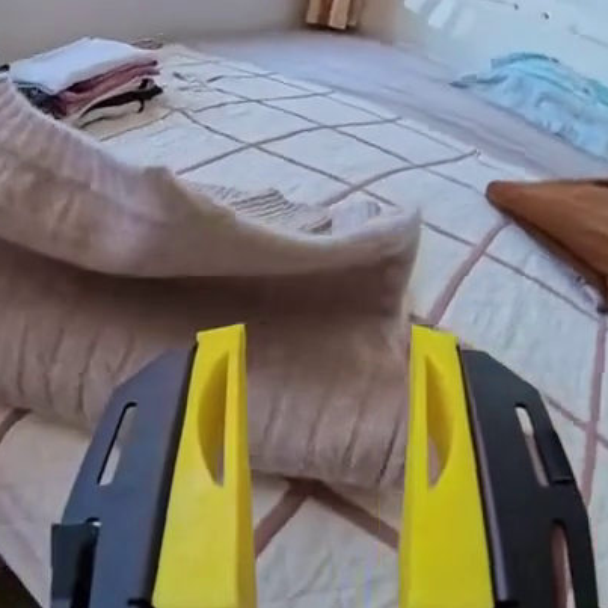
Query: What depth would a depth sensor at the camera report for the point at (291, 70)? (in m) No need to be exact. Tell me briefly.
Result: The estimated depth of the point at (291, 70) from the camera is 1.23 m.
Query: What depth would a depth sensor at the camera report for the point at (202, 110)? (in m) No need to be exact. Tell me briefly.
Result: The estimated depth of the point at (202, 110) from the camera is 0.81 m.
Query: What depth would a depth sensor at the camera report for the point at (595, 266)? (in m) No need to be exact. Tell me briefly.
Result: The estimated depth of the point at (595, 266) from the camera is 0.51 m.
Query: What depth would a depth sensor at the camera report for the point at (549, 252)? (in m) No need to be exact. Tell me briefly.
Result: The estimated depth of the point at (549, 252) from the camera is 0.60 m.
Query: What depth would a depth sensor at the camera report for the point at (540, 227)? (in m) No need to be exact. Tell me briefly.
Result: The estimated depth of the point at (540, 227) from the camera is 0.59 m.
